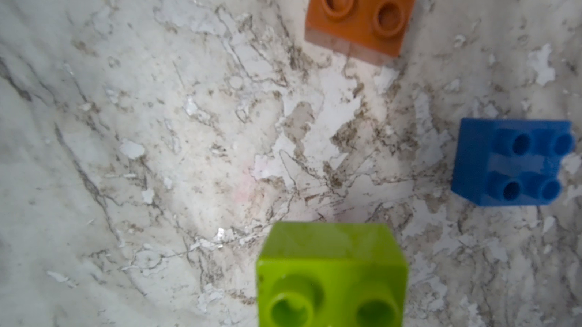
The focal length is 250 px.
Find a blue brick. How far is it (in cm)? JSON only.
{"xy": [509, 153], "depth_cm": 8.8}
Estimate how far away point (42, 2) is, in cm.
8.4
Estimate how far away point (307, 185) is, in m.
0.109
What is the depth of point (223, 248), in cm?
11.3
